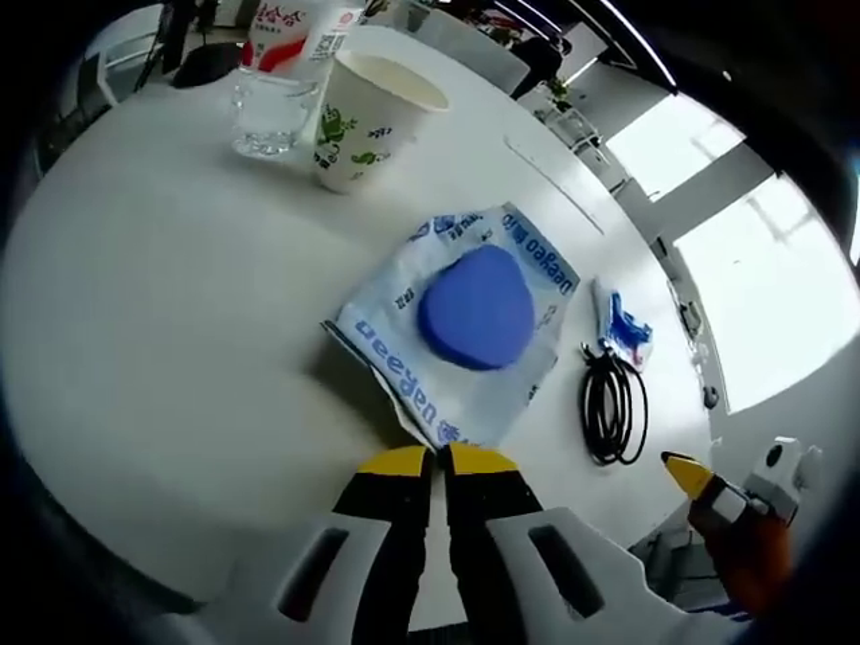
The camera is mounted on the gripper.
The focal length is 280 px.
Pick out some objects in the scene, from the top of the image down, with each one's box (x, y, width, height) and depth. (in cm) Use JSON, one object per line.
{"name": "white paper cup", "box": [314, 51, 135, 143], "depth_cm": 10.6}
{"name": "small blue white packet", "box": [324, 203, 255, 246], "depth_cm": 13.8}
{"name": "coiled black cable", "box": [579, 344, 70, 121], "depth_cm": 24.6}

